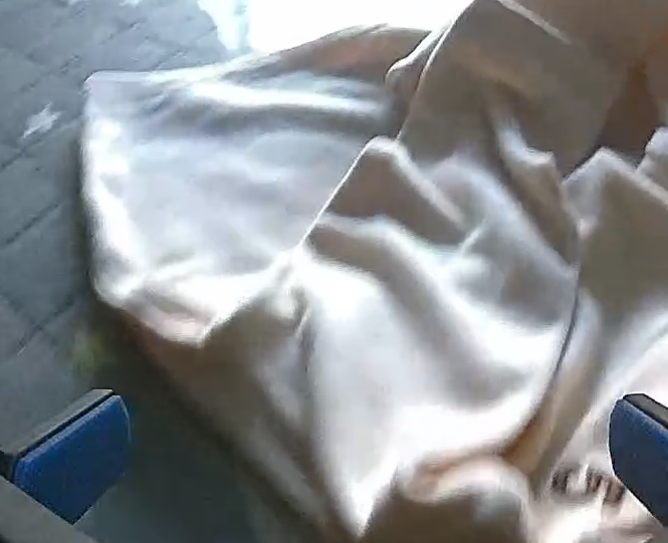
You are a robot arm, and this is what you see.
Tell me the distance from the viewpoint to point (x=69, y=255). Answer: Roughly 29.3 centimetres
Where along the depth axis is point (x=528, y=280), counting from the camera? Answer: Roughly 23.9 centimetres
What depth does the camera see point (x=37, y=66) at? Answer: Roughly 40.9 centimetres
